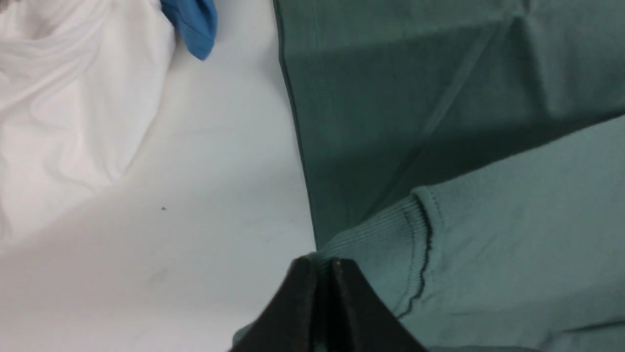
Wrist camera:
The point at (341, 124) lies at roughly 272 millimeters from the camera.
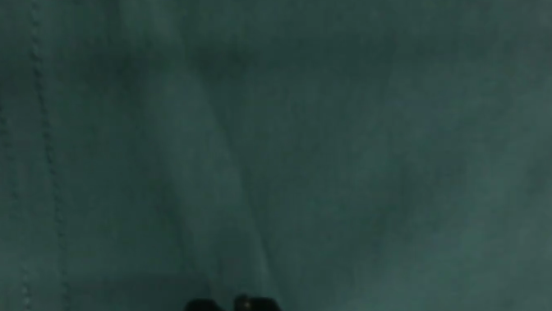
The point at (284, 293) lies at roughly 131 millimeters from the camera.
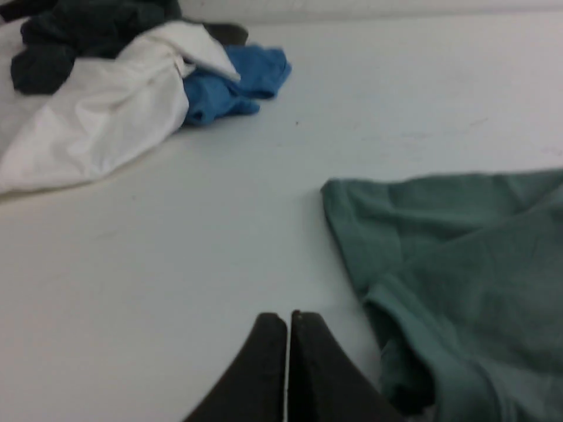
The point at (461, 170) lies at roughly 443 millimeters from the camera.
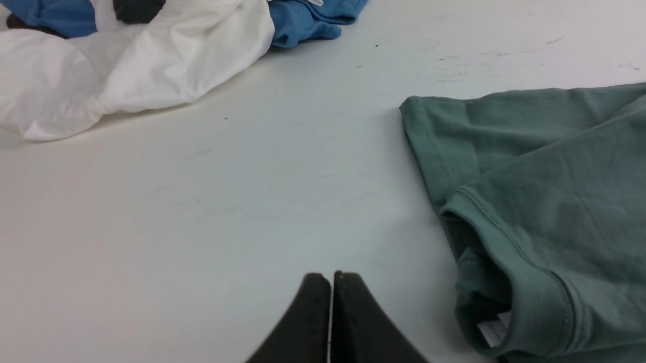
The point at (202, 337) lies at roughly 246 millimeters from the camera.
